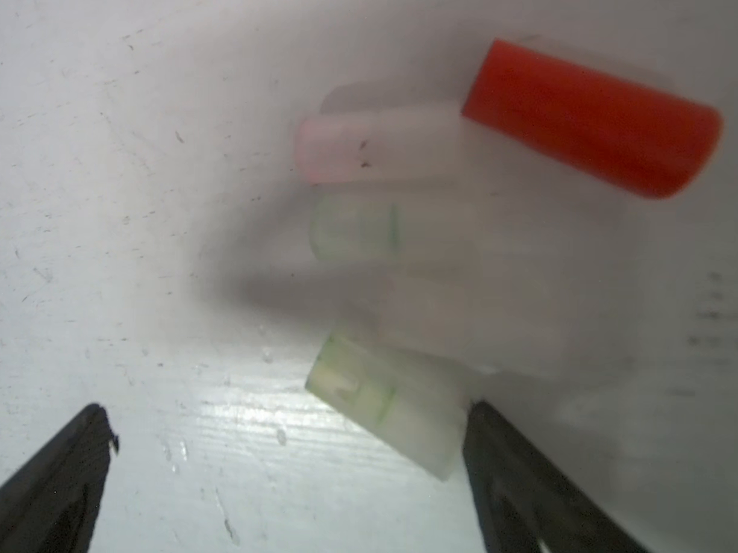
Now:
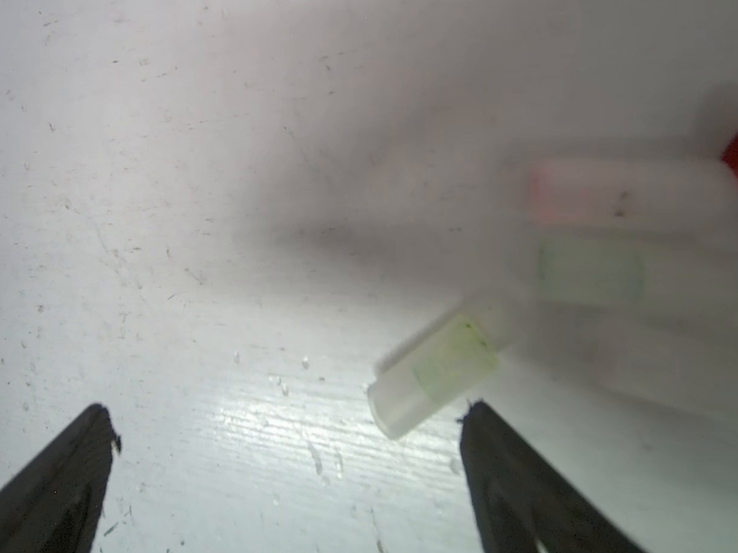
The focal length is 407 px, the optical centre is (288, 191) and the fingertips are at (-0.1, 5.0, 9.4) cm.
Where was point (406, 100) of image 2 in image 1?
[200, 72]
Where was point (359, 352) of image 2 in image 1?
[188, 333]
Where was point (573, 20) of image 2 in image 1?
out of view
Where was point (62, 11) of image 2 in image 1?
out of view
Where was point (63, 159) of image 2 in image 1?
out of view
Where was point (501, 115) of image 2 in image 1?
[279, 76]
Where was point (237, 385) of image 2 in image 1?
[91, 381]
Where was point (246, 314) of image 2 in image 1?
[90, 307]
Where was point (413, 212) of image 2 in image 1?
[219, 186]
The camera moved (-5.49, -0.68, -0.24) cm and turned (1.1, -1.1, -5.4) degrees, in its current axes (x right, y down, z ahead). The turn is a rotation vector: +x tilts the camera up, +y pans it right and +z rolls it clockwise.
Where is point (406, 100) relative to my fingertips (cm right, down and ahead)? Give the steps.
Same point in image 1: (200, 72)
Lens distortion: small
Corrected for the turn = (200, 72) rotated by (-1.1, 1.1, 5.4) degrees = (220, 74)
Parallax in x = 220 - 406 = -186 px
Pixels from centre = 220 - 288 = -68 px
Depth = (focal length * move right - pixels from centre * move ahead) / parallax = (407 * (-5.49) - (-68) * (-0.24)) / (-186) = (-2234.43 - 16.32) / (-186) = -2250.75 / (-186) = 12.1 cm
Right of the camera: about 3.5 cm
Down from the camera: about -2.5 cm
Offset = (right, down, depth) - fingertips = (3.5, -2.5, 12.1) - (-0.1, 5.0, 9.4) = (3.6, -7.5, 2.7) cm
Between the fingers? no
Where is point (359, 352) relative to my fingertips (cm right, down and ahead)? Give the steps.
Same point in image 1: (188, 333)
Lens distortion: small
Corrected for the turn = (188, 333) rotated by (-1.1, 1.1, 5.4) degrees = (182, 331)
Parallax in x = 182 - 359 = -177 px
Pixels from centre = 182 - 288 = -106 px
Depth = (focal length * move right - pixels from centre * move ahead) / parallax = (407 * (-5.49) - (-106) * (-0.24)) / (-177) = (-2234.43 - 25.44) / (-177) = -2259.87 / (-177) = 12.8 cm
Right of the camera: about 2.2 cm
Down from the camera: about 4.8 cm
Offset = (right, down, depth) - fingertips = (2.2, 4.8, 12.8) - (-0.1, 5.0, 9.4) = (2.3, -0.2, 3.4) cm
Between the fingers? no
